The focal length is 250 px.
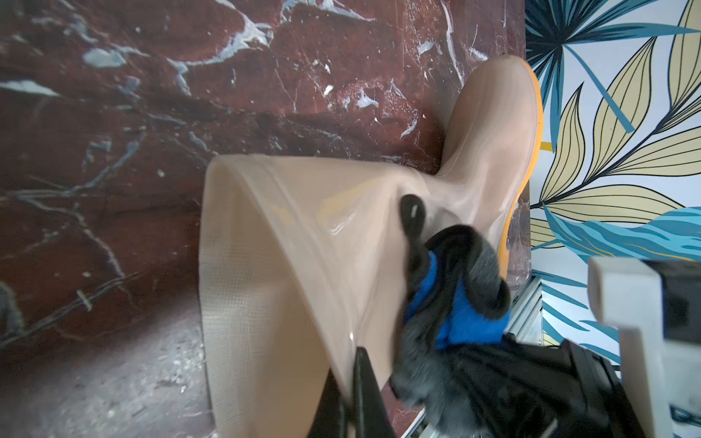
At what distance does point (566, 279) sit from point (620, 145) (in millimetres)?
272

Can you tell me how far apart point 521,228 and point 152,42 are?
574 millimetres

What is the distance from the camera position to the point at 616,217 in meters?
0.47

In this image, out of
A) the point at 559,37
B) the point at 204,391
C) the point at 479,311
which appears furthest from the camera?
the point at 559,37

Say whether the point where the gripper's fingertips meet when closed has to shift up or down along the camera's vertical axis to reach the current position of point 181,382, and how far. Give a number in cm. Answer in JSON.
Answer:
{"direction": "down", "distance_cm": 2.9}

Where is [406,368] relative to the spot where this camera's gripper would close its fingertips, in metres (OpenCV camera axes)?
(0.040, 0.048, 0.076)

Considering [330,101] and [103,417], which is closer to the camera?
[103,417]

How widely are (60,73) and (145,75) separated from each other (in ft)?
0.09

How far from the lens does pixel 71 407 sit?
3.99 inches

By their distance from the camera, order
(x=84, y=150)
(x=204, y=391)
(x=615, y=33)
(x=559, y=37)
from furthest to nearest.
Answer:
(x=559, y=37)
(x=615, y=33)
(x=204, y=391)
(x=84, y=150)

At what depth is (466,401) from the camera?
0.17 metres

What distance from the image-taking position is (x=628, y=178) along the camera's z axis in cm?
44.4

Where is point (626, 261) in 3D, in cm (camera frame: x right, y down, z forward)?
(15.7, 2.3, 13.9)

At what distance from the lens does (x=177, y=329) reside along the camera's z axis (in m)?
0.12

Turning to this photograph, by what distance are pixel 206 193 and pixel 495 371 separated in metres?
0.21

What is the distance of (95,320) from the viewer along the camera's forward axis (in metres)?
0.10

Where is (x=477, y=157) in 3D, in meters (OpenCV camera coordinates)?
(0.111, -0.048, 0.211)

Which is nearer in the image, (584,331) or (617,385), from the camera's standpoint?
(617,385)

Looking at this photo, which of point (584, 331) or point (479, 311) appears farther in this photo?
point (584, 331)

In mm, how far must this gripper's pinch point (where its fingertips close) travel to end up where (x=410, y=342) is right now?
89

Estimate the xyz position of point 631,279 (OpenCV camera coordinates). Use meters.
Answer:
(0.146, 0.030, 0.126)

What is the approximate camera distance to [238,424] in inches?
5.36

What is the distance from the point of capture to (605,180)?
1.529 feet

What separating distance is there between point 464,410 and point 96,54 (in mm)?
279

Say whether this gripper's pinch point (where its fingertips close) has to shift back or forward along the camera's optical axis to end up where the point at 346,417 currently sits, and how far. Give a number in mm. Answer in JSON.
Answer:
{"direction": "back", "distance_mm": 29}

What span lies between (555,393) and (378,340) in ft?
0.34

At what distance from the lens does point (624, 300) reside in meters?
0.13
